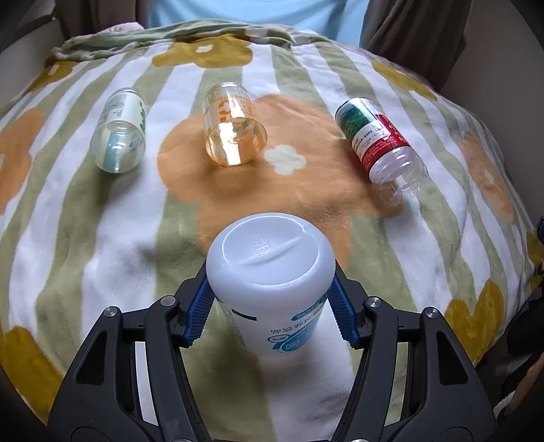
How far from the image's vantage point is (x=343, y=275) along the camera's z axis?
97 millimetres

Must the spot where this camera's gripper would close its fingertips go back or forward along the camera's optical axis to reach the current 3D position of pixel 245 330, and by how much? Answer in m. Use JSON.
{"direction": "back", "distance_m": 0.035}

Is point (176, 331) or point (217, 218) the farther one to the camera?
point (217, 218)

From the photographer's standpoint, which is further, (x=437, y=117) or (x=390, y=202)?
(x=437, y=117)

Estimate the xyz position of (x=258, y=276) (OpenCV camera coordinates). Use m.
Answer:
(-0.006, 0.027, 0.082)

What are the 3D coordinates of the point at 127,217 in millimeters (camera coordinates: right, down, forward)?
(-129, 6, 154)

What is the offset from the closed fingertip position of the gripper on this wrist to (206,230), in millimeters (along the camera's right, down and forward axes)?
(-53, -19, 32)

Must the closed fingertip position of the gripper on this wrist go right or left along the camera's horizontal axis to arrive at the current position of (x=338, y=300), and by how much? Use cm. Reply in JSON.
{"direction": "right", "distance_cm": 3.0}

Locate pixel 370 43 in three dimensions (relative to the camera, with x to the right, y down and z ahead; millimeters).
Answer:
(477, -823, 701)

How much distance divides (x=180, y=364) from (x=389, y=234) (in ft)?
0.66

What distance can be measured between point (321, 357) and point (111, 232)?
0.20 m

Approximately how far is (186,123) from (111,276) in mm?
199

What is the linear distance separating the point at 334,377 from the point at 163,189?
0.21m

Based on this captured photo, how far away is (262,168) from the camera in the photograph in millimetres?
214

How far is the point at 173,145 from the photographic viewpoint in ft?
0.69

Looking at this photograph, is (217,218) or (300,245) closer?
(300,245)

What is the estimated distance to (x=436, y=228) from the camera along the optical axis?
19.6 centimetres

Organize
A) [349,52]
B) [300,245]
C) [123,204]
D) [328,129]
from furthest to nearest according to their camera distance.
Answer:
1. [349,52]
2. [328,129]
3. [123,204]
4. [300,245]

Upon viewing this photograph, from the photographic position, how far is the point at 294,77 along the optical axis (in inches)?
13.92

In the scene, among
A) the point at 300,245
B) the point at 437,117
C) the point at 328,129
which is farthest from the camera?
the point at 437,117

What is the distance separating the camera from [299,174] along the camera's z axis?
0.21 m

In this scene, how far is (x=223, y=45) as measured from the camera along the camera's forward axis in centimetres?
38.7

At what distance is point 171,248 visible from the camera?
0.486 feet

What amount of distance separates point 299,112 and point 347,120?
93 millimetres

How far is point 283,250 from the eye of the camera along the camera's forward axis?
93mm

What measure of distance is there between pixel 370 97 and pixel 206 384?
1.626 ft

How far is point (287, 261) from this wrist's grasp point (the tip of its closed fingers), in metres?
0.04
